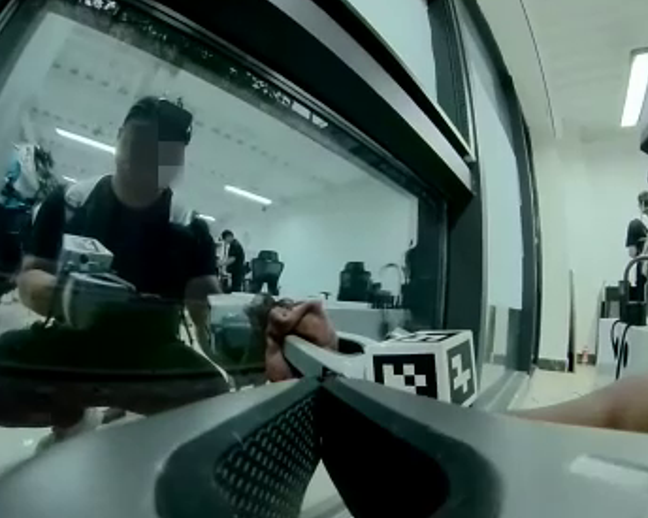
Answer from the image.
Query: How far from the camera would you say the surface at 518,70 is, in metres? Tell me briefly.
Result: From the lens, the surface at 518,70 is about 1.986 m away.
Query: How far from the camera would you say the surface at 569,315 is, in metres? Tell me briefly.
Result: From the lens, the surface at 569,315 is about 2.136 m away.
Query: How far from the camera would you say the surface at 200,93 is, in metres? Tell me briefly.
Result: From the lens, the surface at 200,93 is about 0.321 m away.
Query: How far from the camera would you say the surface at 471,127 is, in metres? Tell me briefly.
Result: From the lens, the surface at 471,127 is about 0.708 m away.
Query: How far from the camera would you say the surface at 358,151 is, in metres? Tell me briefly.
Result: From the lens, the surface at 358,151 is about 0.527 m away.
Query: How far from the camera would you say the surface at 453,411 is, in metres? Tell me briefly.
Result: From the lens, the surface at 453,411 is about 0.077 m away.
